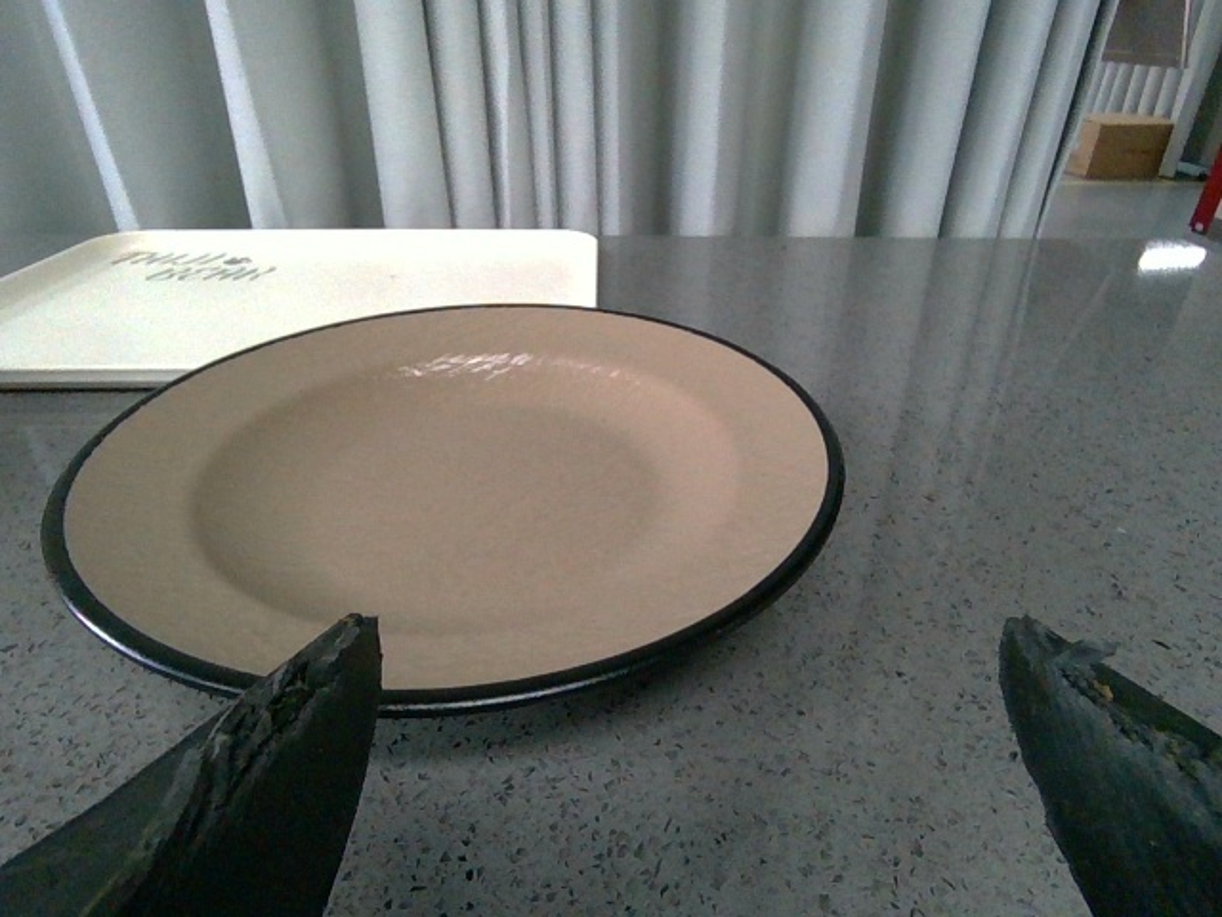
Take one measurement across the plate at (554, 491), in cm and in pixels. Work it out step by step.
True size ≈ 20.6 cm
Opposite edges: (47, 560), (841, 461)
Size in the image = sqrt((841 - 47)^2 + (560 - 461)^2) = 800 px
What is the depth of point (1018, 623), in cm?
9.8
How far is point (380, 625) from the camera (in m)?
0.212
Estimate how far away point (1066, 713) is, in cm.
8.6
